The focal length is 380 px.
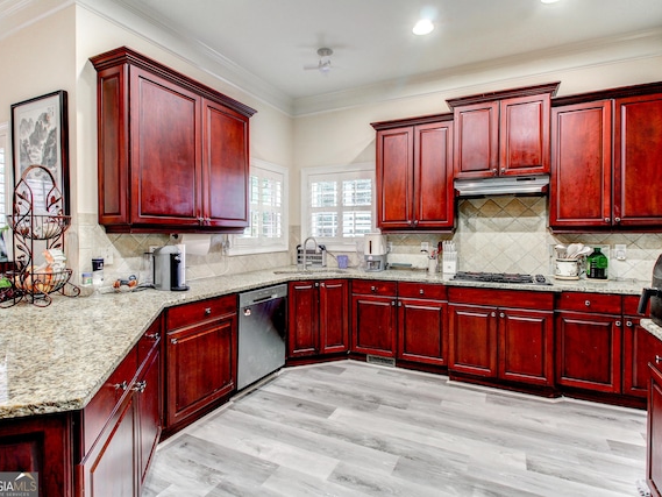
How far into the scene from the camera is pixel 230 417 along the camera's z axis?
2.81m

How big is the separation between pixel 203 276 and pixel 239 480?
6.39 ft

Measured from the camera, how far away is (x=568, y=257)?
3.36m

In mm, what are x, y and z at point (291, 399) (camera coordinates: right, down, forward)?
(-323, 1246, 3103)

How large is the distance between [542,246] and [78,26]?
166 inches

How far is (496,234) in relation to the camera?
3.84 meters

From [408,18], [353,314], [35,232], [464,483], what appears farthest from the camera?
[353,314]

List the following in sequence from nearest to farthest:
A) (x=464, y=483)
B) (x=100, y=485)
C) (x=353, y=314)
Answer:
(x=100, y=485)
(x=464, y=483)
(x=353, y=314)

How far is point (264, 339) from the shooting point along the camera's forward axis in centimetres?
337

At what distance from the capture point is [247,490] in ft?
6.60

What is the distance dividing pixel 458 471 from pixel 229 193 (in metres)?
2.70

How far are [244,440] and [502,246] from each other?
297 cm

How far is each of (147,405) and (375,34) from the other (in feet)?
10.9

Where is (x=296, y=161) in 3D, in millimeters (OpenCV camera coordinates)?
(-456, -1150, 4960)

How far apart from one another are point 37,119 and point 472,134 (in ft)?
11.7

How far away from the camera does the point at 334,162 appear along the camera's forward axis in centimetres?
471

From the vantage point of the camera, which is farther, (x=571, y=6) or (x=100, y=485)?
(x=571, y=6)

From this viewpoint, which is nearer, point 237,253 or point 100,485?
point 100,485

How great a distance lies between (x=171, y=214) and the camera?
2.81 metres

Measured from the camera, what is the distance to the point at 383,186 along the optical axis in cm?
404

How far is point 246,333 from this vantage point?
3.15m

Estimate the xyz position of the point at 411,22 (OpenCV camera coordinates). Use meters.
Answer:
(0.67, -1.89, 3.13)

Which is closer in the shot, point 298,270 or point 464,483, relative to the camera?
point 464,483
